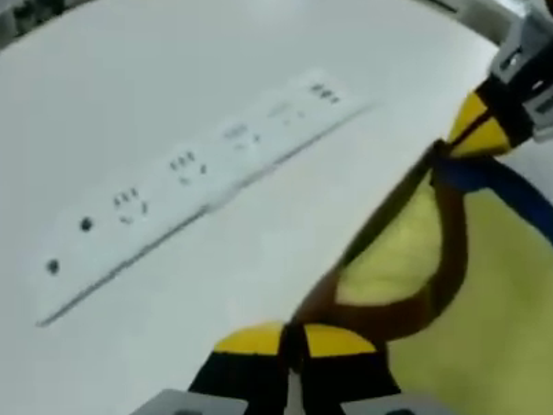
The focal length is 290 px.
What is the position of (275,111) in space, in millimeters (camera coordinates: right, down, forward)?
(-1, -71, 210)

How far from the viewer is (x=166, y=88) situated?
0.729ft

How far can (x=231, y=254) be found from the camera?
0.15 metres

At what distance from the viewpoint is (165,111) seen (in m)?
0.21

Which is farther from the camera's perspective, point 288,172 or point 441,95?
point 441,95

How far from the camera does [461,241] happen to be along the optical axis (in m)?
0.15

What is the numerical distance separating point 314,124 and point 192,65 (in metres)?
0.14

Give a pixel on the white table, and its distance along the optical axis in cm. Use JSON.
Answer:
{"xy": [114, 84], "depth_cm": 22.8}

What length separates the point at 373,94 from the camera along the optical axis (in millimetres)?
234

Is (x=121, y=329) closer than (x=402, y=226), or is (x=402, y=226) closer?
(x=121, y=329)

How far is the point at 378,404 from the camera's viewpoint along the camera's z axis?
0.183 feet

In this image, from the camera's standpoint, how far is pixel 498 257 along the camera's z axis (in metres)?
0.14

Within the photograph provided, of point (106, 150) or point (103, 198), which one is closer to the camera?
point (103, 198)

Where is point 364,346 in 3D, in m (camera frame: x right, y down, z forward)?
(0.029, 0.046, 0.086)

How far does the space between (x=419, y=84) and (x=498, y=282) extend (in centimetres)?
20.9

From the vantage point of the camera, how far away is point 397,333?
0.415 feet

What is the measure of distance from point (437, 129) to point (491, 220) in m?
0.10

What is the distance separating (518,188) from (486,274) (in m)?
0.09
